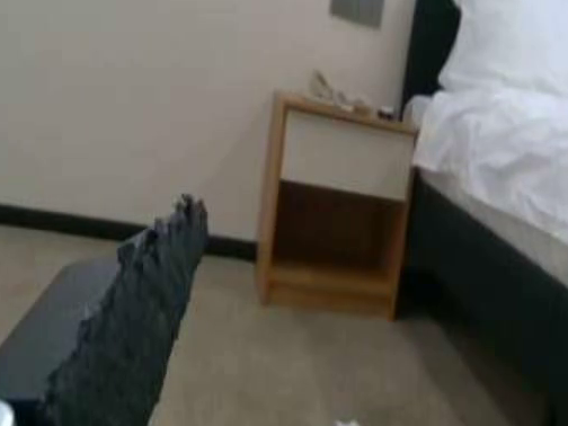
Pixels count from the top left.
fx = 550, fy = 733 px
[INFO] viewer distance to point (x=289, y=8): 1.8 m.
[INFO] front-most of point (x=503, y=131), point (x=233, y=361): Point (x=503, y=131).
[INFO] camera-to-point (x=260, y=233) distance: 1.7 m.
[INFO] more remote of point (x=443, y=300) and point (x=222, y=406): Point (x=443, y=300).
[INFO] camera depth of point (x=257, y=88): 1.8 m.
